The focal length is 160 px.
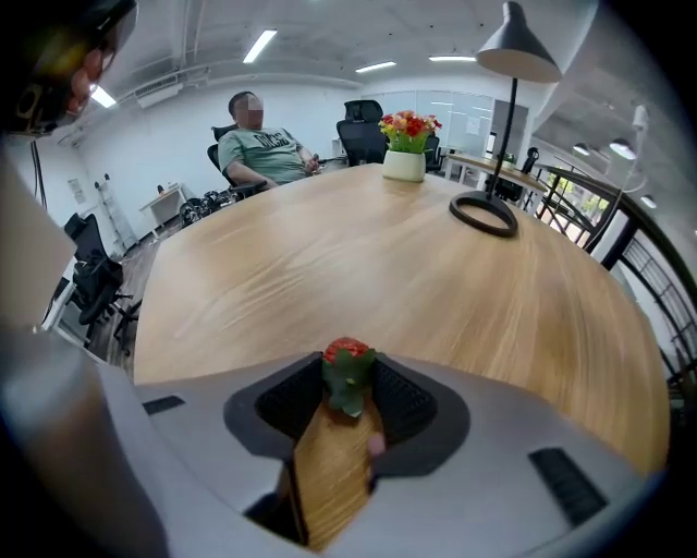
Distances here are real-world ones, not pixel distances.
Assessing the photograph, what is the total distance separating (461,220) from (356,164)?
4.942 feet

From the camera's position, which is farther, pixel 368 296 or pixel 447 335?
pixel 368 296

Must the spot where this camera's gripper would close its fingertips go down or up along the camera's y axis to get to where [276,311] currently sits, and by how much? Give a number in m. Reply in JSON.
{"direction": "up", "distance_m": 0.021}

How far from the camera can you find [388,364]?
85 millimetres

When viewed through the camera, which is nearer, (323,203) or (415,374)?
(415,374)

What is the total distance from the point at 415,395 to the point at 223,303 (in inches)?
7.19

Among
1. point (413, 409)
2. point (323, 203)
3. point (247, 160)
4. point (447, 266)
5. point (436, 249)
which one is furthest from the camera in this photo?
point (247, 160)

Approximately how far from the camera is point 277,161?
0.787 meters

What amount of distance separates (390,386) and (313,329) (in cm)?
7.2

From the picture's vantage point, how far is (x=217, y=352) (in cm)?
10.8

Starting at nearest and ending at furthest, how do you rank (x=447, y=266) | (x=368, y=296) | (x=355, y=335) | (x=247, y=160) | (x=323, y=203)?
(x=355, y=335)
(x=368, y=296)
(x=447, y=266)
(x=323, y=203)
(x=247, y=160)

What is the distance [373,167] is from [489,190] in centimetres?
40.8

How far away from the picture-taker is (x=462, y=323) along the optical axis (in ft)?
0.398

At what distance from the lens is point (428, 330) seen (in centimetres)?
12.0

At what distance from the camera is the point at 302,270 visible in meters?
0.173

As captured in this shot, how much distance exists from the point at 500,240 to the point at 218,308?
0.396m

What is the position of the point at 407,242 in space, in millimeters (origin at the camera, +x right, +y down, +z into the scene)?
(75, -43, 203)

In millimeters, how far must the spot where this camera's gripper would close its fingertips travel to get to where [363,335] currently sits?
23

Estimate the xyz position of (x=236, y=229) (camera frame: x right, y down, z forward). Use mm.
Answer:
(-206, -84, 258)

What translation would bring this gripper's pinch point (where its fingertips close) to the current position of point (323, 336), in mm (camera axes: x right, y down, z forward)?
(-13, -6, 15)

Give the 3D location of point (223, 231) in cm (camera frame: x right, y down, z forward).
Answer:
(-23.7, -8.3, 25.8)

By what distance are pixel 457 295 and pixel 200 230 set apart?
1.532ft

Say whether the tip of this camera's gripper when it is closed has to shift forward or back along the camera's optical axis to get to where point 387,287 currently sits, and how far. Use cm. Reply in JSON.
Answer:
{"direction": "forward", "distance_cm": 4.6}

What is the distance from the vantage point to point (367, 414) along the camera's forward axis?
8.3 centimetres

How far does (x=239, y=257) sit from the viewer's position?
0.197 metres

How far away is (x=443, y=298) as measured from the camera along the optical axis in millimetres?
141
